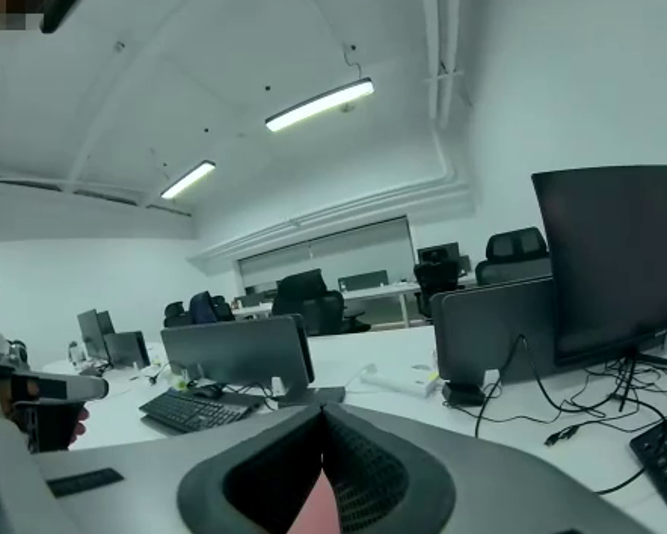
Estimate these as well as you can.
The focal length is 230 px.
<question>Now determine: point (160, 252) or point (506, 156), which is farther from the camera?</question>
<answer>Of point (160, 252) and point (506, 156), the camera is farther from point (160, 252).</answer>
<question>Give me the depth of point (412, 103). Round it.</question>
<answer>Point (412, 103) appears at a camera distance of 2.8 m.</answer>
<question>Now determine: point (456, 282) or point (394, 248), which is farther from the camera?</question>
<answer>Of point (456, 282) and point (394, 248), the one farther from the camera is point (394, 248).</answer>
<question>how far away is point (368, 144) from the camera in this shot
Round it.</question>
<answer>The depth of point (368, 144) is 3.4 m.</answer>
